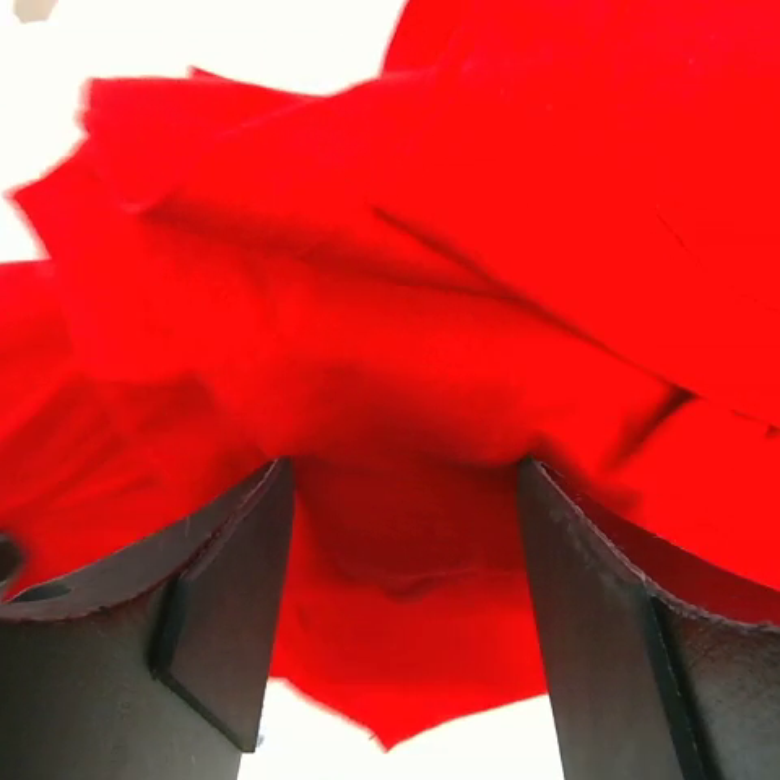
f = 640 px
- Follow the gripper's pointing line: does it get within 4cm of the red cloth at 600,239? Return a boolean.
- false
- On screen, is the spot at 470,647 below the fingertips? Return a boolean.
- true
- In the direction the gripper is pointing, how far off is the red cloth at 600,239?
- 1.0in
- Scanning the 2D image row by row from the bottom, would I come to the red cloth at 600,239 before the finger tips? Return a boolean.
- false
